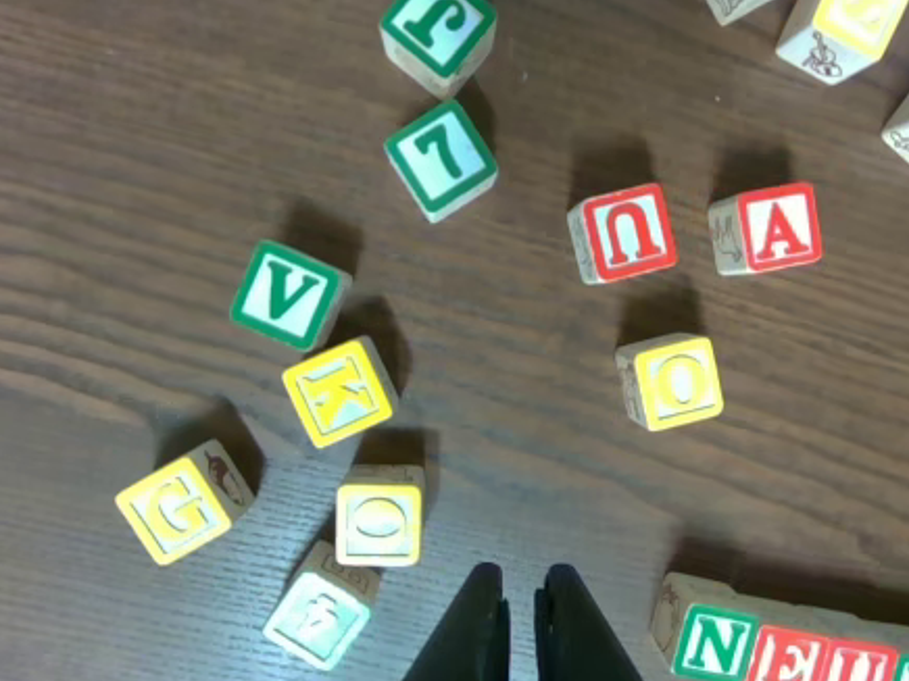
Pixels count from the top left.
Input: Which image direction, left or right, takes a centred tool toward the yellow-topped end cube at (668, 365)?
Output: right
Input: The green cube at (292, 290) would end up on which side, right or left, if the picture were turned through 360°?
Output: left
Input: After mirroring the image horizontally, which of the two has the smaller x coordinate, the green cube at (292, 290) or the green-topped cube at (436, 26)?
Output: the green-topped cube
Input: Starting at the middle of the photo, does the path to the yellow-topped end cube at (668, 365) head towards or away from the right border?
Output: towards
Input: If this image were a map with north pointing down, which of the yellow-topped end cube at (668, 365) or the green-topped cube at (436, 26) would lie further north?
Output: the yellow-topped end cube
Input: To drag a selection box from the center of the green-topped cube at (436, 26) to the center of the green cube at (292, 290) in top-origin pixel coordinates, would the y displacement be negative or positive?
Output: positive
